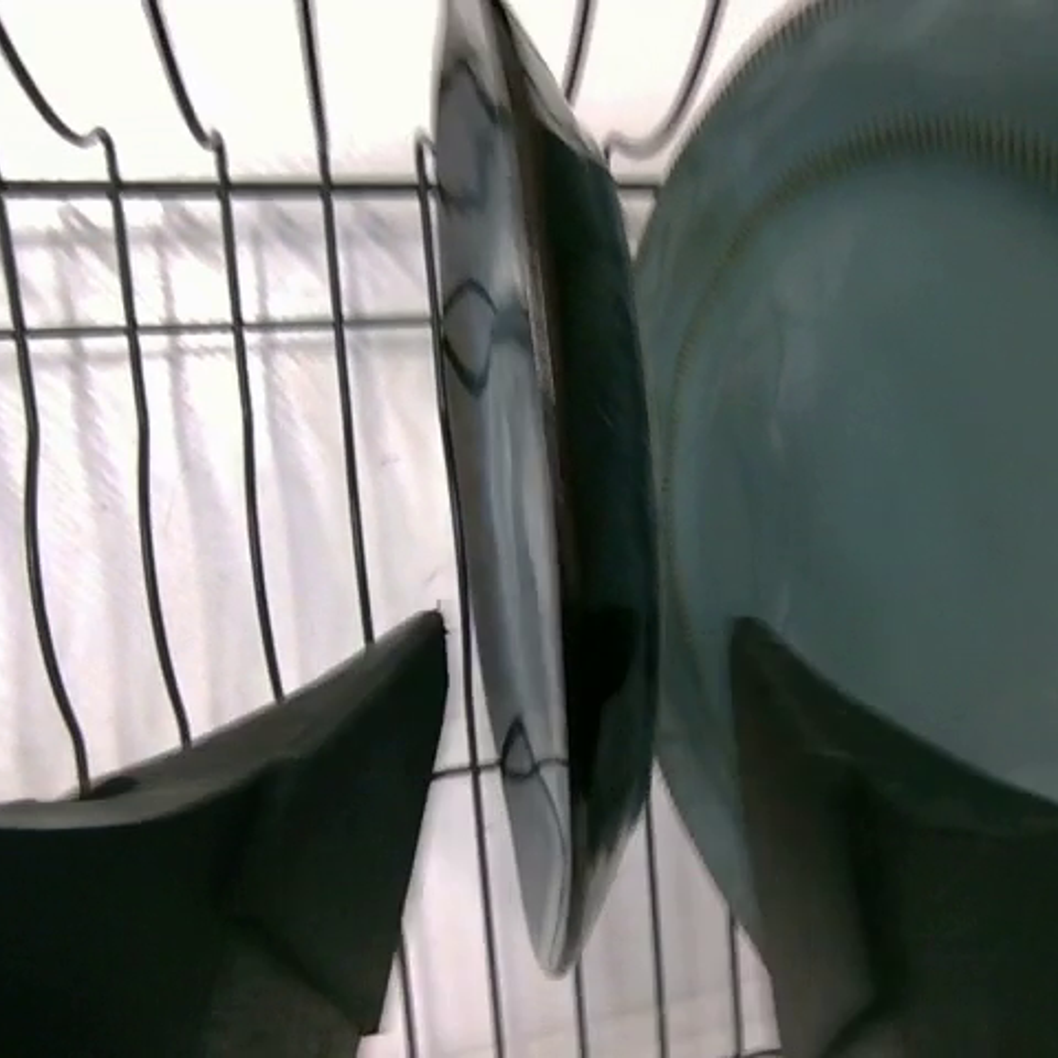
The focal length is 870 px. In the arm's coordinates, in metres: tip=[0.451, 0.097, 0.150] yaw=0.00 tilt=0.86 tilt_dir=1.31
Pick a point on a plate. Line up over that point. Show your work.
Plate: pixel (968, 270)
Spot straight below the gripper: (487, 563)
Error right in the image ≈ 0.063 m
Error up in the image ≈ 0.062 m
Image right, in the arm's axes = (cos(yaw), sin(yaw)) = (cos(0.00), sin(0.00)) = (1.000, 0.000)
Image up, in the arm's axes = (-sin(yaw), cos(yaw)) = (0.000, 1.000)
Move = error right * image right + error up * image up = 0.063 * (1.000, 0.000) + 0.062 * (0.000, 1.000) = (0.063, 0.062) m
New position = tip + move = (0.451, 0.097) + (0.063, 0.062) = (0.514, 0.159) m
Length of the move = sqrt(0.063^2 + 0.062^2) = 0.088 m
Lined up before the move (within 0.02 m)? 0.088 >= 0.02, so no
